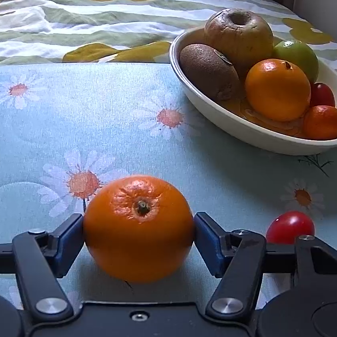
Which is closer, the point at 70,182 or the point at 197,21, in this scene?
the point at 70,182

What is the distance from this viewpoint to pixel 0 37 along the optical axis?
0.656 meters

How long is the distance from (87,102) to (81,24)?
0.632 meters

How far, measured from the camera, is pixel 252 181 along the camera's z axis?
214 millimetres

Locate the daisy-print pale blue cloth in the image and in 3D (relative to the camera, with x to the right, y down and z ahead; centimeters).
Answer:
(72, 123), at (-7.6, -3.6, 22.7)

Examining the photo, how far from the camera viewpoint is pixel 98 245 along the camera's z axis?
0.416 feet

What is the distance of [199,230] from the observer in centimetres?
13.1

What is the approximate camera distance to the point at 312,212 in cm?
20.2

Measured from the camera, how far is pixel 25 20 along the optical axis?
720 mm

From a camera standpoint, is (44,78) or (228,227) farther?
(44,78)

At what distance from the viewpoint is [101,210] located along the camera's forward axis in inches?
5.07

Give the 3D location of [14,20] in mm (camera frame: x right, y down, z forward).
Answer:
(-448, -437, 716)

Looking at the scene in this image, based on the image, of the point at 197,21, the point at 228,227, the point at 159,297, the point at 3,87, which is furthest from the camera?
the point at 197,21

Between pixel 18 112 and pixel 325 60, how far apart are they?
84.0 cm

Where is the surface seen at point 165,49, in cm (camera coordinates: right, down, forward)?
(-0.3, -26.4, 62.8)

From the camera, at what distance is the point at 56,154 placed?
20.4 centimetres

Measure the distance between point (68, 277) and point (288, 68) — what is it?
0.734ft

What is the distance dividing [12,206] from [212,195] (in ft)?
0.433
